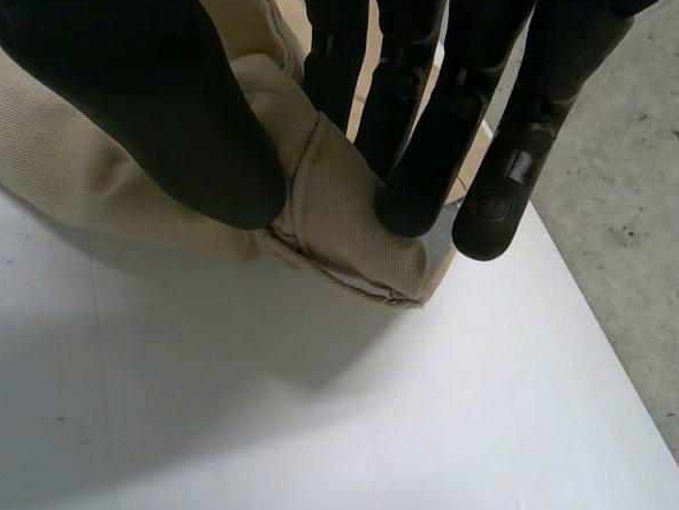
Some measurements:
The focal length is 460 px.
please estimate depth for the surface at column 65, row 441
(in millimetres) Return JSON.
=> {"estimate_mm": 101}
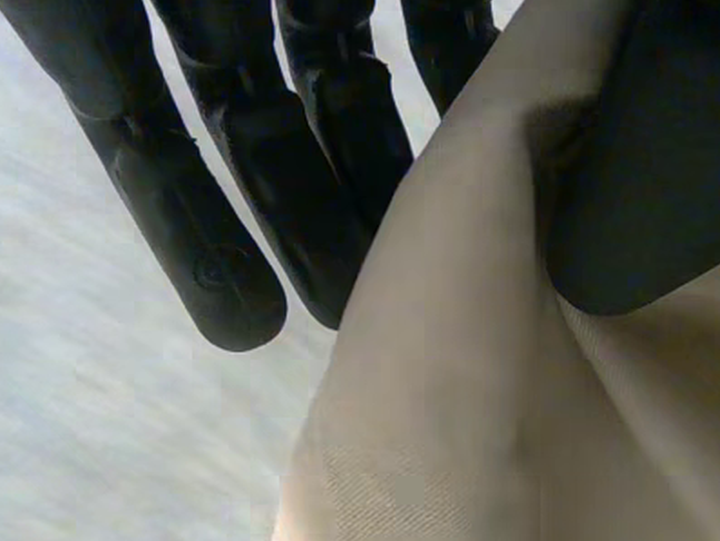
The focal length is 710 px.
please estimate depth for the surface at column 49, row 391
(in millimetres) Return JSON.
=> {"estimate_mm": 496}
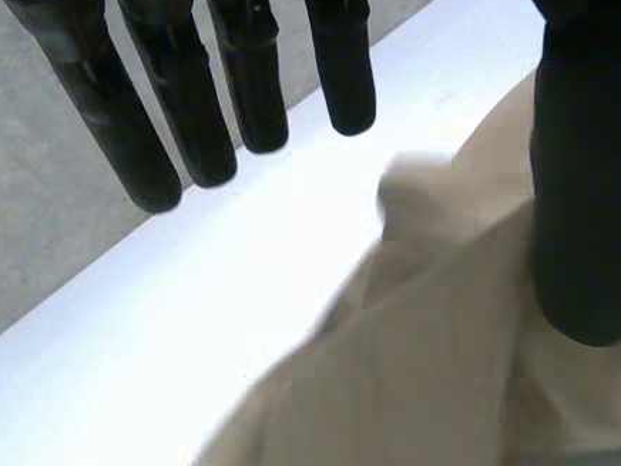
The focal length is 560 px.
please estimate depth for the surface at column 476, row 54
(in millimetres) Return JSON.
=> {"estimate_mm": 628}
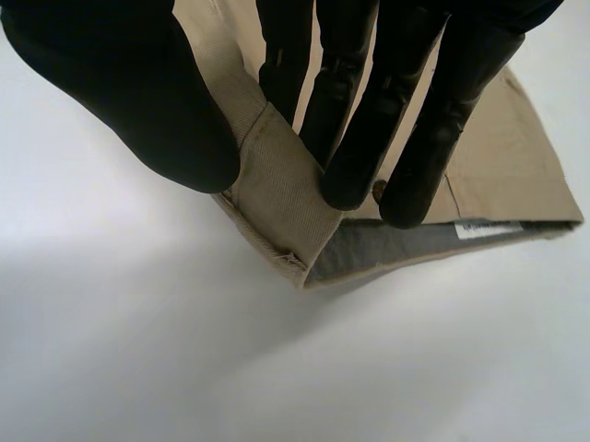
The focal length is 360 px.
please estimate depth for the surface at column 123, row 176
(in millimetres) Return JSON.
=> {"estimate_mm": 218}
